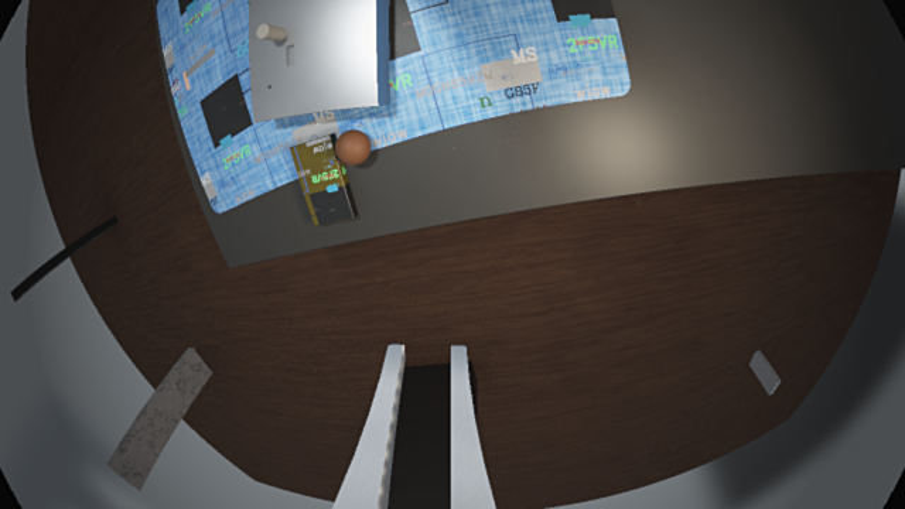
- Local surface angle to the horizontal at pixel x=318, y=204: 0°
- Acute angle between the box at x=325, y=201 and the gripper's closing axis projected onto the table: 80°
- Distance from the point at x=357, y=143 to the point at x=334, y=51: 0.091 meters
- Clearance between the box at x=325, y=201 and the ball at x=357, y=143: 0.005 meters
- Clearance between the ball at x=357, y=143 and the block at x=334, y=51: 0.022 meters
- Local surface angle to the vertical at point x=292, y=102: 90°
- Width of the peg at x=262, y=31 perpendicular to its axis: 0.014 meters
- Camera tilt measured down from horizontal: 61°
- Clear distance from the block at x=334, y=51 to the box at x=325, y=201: 0.025 meters
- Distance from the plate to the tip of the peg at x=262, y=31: 0.029 meters
